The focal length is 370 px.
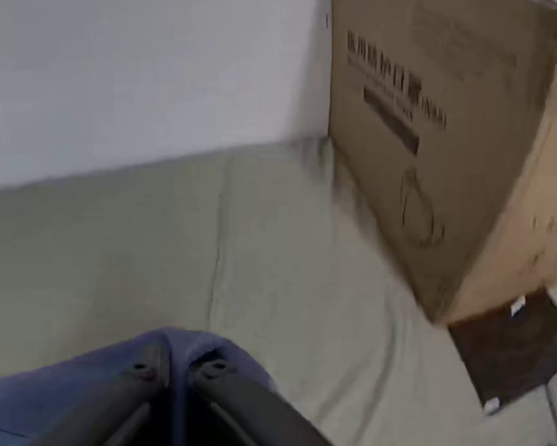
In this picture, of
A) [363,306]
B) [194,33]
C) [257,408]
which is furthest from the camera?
[194,33]

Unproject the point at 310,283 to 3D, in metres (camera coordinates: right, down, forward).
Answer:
(0.058, 0.106, 0.651)

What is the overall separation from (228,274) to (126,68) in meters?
0.520

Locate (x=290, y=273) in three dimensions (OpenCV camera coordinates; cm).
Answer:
(2.3, 9.1, 66.4)

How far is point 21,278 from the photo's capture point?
2.011 feet

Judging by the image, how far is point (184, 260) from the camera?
0.676 meters

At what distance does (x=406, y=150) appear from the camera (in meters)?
0.626

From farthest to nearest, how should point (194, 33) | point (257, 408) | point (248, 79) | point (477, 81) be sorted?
point (248, 79) → point (194, 33) → point (477, 81) → point (257, 408)

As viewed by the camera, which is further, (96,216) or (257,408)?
(96,216)

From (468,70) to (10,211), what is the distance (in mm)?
1003

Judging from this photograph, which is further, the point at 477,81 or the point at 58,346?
the point at 58,346

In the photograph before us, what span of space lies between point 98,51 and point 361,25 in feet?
1.892

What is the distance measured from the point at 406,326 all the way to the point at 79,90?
2.783 ft

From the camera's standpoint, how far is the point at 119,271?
0.647 meters

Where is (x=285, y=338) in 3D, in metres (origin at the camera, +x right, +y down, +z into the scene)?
(0.017, 0.182, 0.574)

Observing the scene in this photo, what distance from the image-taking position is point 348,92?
2.696 feet

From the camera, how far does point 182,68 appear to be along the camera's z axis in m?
0.782

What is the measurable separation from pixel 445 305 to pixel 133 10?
0.827 metres

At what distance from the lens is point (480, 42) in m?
0.386

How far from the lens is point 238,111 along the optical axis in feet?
2.945

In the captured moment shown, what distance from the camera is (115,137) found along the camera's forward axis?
0.842m

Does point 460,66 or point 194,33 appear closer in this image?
point 460,66

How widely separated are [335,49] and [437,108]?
0.410 m
